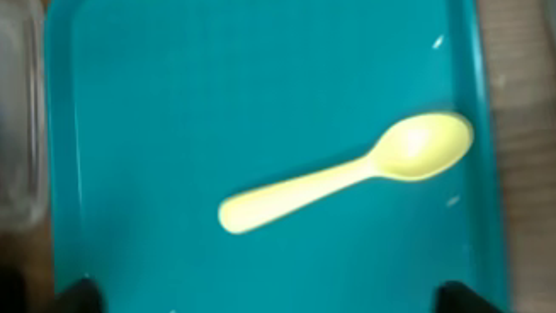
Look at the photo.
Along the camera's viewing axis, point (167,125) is 38 centimetres out.
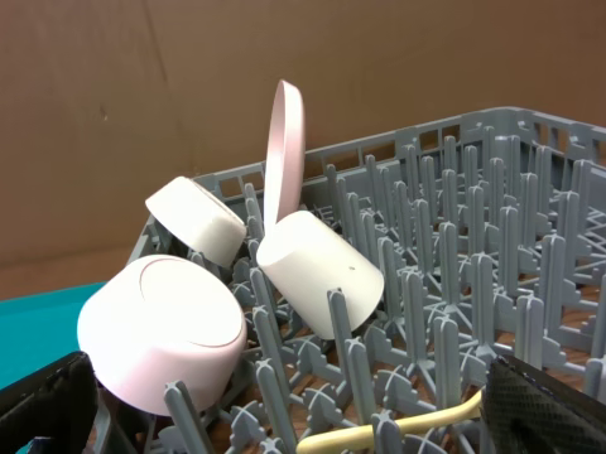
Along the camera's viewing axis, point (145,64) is 53 centimetres out.
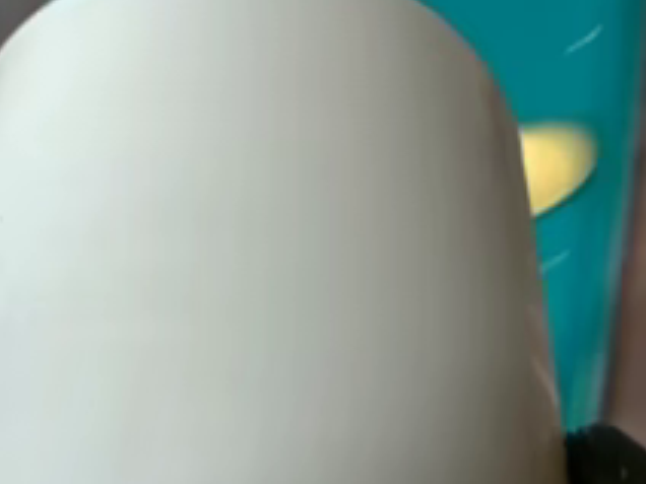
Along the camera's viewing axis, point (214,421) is 7 centimetres out.
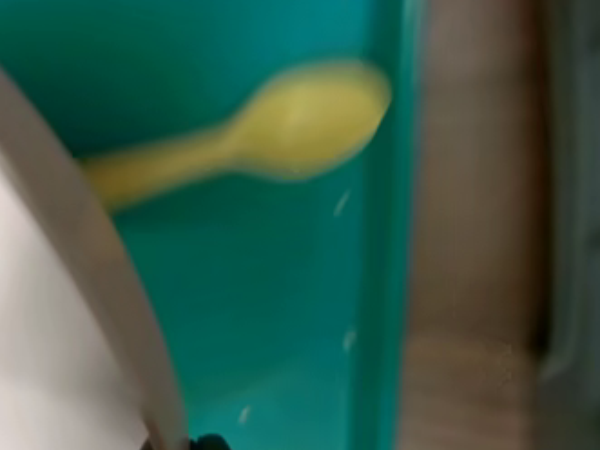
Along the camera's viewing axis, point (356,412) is 23 centimetres out.
